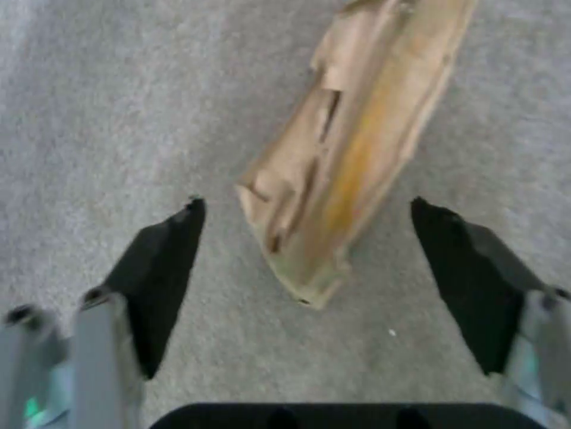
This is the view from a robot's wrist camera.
What's the z-distance of the point at (470, 249) from the camera (cm)?
Answer: 9.7 cm
What's the z-distance of the point at (37, 139) from the camera (cm)?
Answer: 24.2 cm
What's the z-distance of the point at (473, 252) from the camera (cm)?
Answer: 9.5 cm
